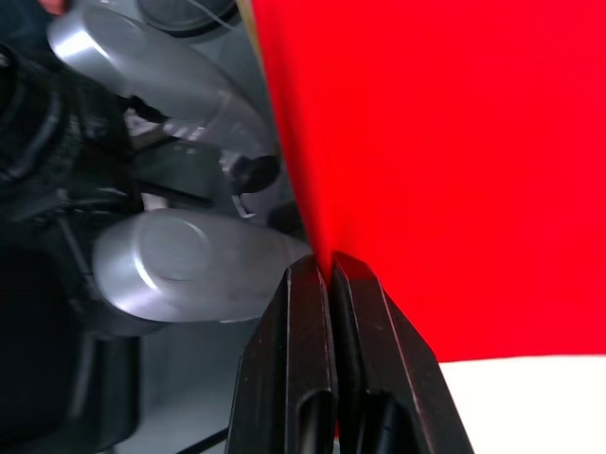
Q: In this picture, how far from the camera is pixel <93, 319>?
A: Approx. 11.9 in.
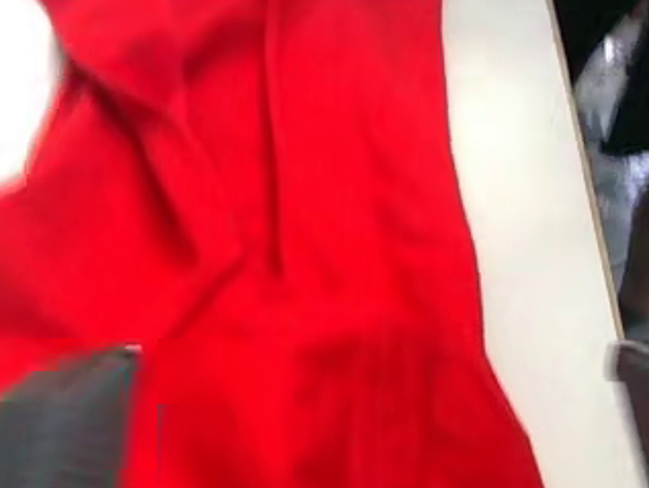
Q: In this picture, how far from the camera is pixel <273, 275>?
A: Approx. 9.1 in.
